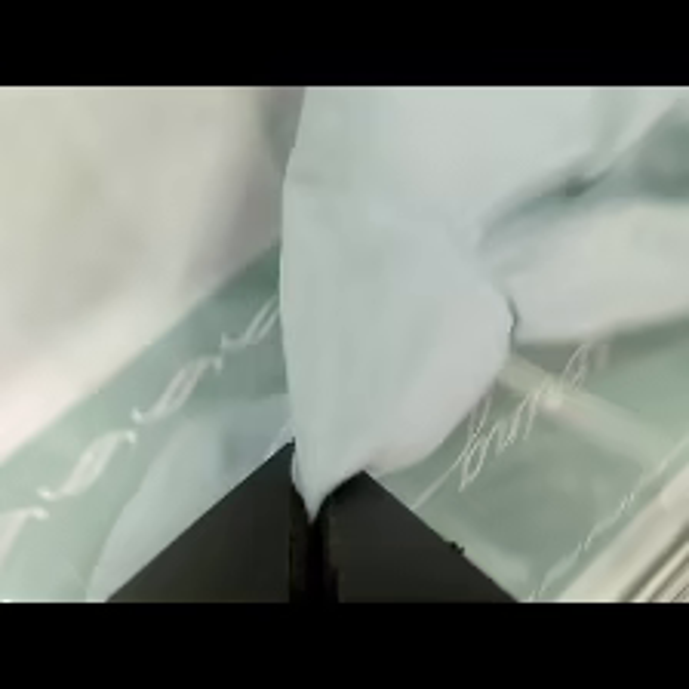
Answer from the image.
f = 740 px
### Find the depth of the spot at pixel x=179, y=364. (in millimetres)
220

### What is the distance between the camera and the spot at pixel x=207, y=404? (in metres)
0.232

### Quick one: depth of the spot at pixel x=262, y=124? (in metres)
0.196

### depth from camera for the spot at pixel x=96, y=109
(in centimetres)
17.2

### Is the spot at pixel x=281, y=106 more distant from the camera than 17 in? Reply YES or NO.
NO.

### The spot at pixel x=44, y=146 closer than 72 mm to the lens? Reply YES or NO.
NO.

